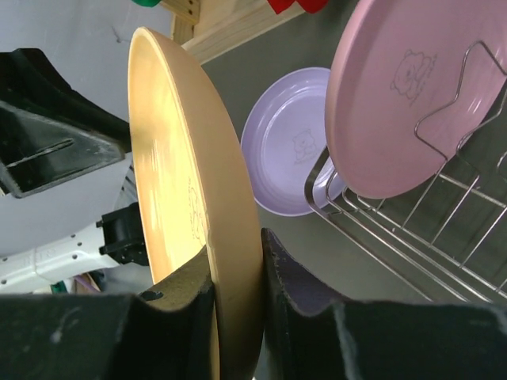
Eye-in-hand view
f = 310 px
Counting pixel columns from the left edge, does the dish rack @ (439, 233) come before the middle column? no
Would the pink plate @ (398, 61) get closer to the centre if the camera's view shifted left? no
